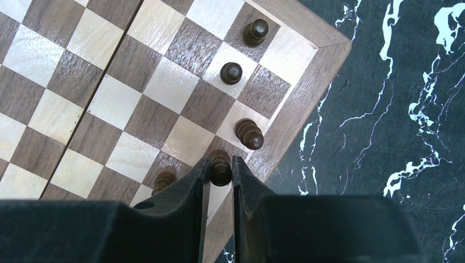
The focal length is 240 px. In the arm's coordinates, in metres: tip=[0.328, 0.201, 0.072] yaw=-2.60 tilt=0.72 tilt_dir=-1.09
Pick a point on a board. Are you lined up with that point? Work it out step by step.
Board: at (120, 106)
Going straight down, the gripper lands at: (220, 162)
Error right in the image: about -0.071 m
Error up in the image: about 0.033 m
Image right, in the arm's axes = (cos(yaw), sin(yaw)) = (cos(-2.60), sin(-2.60)) = (-0.857, -0.516)
Image up, in the arm's axes = (-sin(yaw), cos(yaw)) = (0.516, -0.857)
Move = error right * image right + error up * image up = -0.071 * (-0.857, -0.516) + 0.033 * (0.516, -0.857) = (0.078, 0.008) m
New position = tip + move = (0.328, 0.201) + (0.078, 0.008) = (0.406, 0.209) m
Length of the move = sqrt(0.078^2 + 0.008^2) = 0.078 m
Lined up (within 0.02 m)? 0.078 >= 0.02, so no
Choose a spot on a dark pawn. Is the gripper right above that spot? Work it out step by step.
Dark pawn: at (255, 31)
Going straight down, the gripper lands at: (220, 162)
Error right in the image: about 0.022 m
Error up in the image: about 0.079 m
Image right, in the arm's axes = (cos(yaw), sin(yaw)) = (cos(-2.60), sin(-2.60)) = (-0.857, -0.516)
Image up, in the arm's axes = (-sin(yaw), cos(yaw)) = (0.516, -0.857)
Move = error right * image right + error up * image up = 0.022 * (-0.857, -0.516) + 0.079 * (0.516, -0.857) = (0.022, -0.079) m
New position = tip + move = (0.328, 0.201) + (0.022, -0.079) = (0.350, 0.122) m
Length of the move = sqrt(0.022^2 + (-0.079)^2) = 0.082 m
Lined up (within 0.02 m)? 0.082 >= 0.02, so no
